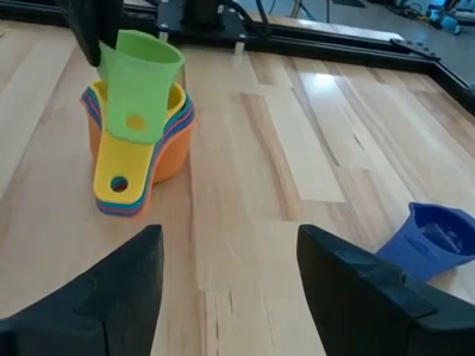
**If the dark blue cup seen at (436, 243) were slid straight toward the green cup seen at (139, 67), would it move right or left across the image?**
Left

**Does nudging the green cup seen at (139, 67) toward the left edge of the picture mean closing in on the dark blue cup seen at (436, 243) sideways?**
No

